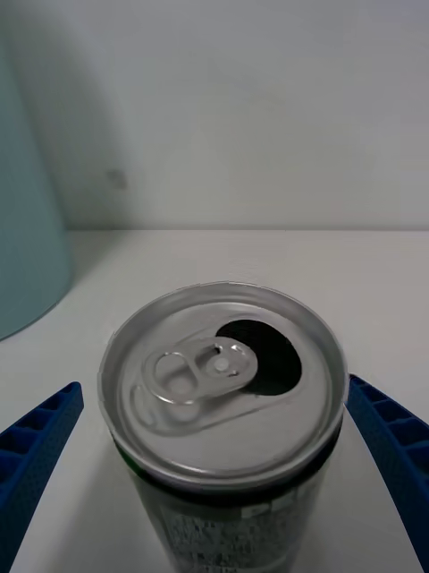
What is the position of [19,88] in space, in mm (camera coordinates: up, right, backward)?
(159, -152, -275)

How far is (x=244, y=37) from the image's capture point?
0.802 ft

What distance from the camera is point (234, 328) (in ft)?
0.287

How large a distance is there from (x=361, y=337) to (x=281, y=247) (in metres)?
0.114

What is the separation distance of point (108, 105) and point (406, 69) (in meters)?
0.223

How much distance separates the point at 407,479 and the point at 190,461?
64 millimetres

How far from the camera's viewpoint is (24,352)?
0.225 meters

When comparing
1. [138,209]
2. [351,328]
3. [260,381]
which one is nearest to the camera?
[260,381]

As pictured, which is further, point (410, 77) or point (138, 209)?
point (138, 209)

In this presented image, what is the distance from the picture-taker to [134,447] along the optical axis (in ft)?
0.211

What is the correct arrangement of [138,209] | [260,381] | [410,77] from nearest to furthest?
1. [260,381]
2. [410,77]
3. [138,209]

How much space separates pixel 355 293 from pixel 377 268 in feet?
0.130

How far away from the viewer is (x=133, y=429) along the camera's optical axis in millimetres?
68

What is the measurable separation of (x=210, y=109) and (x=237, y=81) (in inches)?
1.12

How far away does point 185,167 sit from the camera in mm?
306

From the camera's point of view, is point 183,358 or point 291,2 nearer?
point 183,358

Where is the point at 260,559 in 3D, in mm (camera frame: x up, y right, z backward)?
(-67, 12, -86)

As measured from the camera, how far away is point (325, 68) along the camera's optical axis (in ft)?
0.826

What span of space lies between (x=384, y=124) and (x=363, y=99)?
2.7 cm

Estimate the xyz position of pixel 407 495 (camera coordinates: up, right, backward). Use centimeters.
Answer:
(-5.3, 5.1, -8.9)

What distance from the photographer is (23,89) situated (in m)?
0.275

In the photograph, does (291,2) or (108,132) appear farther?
(108,132)

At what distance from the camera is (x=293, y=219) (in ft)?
1.080
